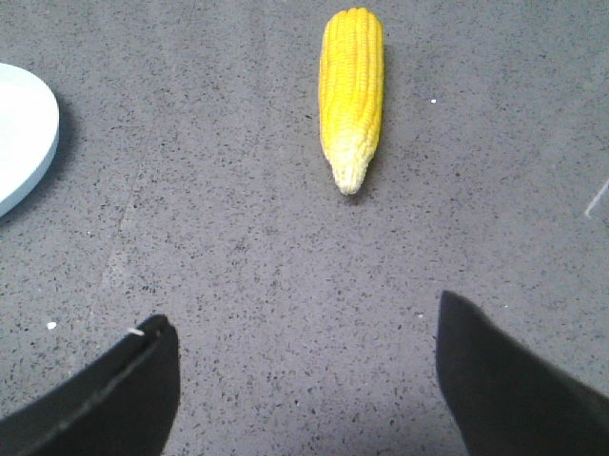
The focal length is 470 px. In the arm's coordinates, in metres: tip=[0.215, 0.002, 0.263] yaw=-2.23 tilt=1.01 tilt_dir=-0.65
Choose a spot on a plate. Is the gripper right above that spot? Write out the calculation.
Plate: pixel (29, 104)
Where the gripper would land: below the image
Offset right in the image ≈ -0.223 m
Offset up in the image ≈ 0.254 m
Image right, in the arm's axes = (cos(yaw), sin(yaw)) = (cos(-2.23), sin(-2.23)) = (-0.612, -0.790)
Image up, in the arm's axes = (-sin(yaw), cos(yaw)) = (0.790, -0.612)
Move = offset right * image right + offset up * image up = -0.223 * (-0.612, -0.790) + 0.254 * (0.790, -0.612) = (0.337, 0.021) m
Target = tip + move = (0.215, 0.002) + (0.337, 0.021) = (0.552, 0.023) m
Length of the move = sqrt(0.337^2 + 0.021^2) = 0.338 m
Lined up (within 0.02 m)? 0.338 >= 0.02, so no
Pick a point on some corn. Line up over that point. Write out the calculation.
Corn: pixel (352, 47)
Where the gripper would land: below the image
Offset right in the image ≈ 0.034 m
Offset up in the image ≈ 0.278 m
Image right, in the arm's axes = (cos(yaw), sin(yaw)) = (cos(-2.23), sin(-2.23)) = (-0.612, -0.790)
Image up, in the arm's axes = (-sin(yaw), cos(yaw)) = (0.790, -0.612)
Move = offset right * image right + offset up * image up = 0.034 * (-0.612, -0.790) + 0.278 * (0.790, -0.612) = (0.199, -0.197) m
Target = tip + move = (0.215, 0.002) + (0.199, -0.197) = (0.414, -0.195) m
Length of the move = sqrt(0.199^2 + (-0.197)^2) = 0.280 m
Lined up already (within 0.02 m)? 0.280 >= 0.02, so no
